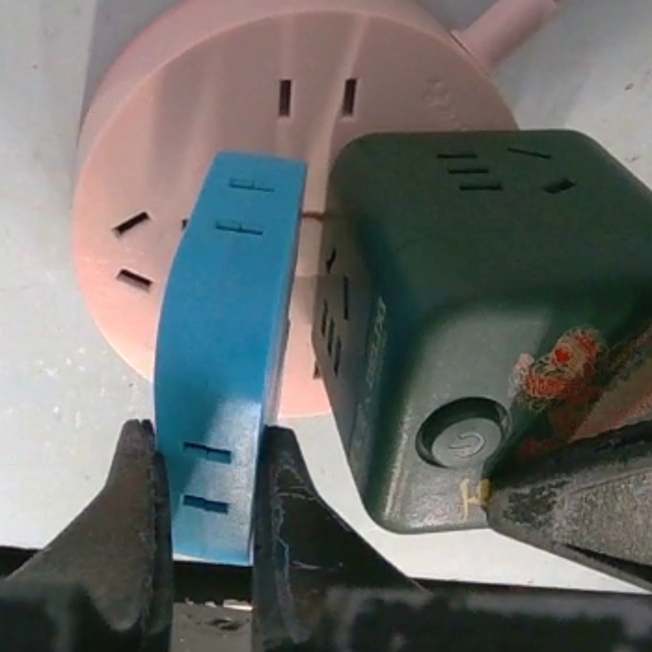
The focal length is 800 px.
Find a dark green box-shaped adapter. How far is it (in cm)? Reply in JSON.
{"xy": [529, 308], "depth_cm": 11.4}
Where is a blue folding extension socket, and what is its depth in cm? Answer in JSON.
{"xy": [228, 289], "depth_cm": 11.0}
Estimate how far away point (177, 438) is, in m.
0.118
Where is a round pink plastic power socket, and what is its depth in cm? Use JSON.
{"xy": [298, 58], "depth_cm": 14.5}
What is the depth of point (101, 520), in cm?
9.7
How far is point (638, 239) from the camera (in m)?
0.122
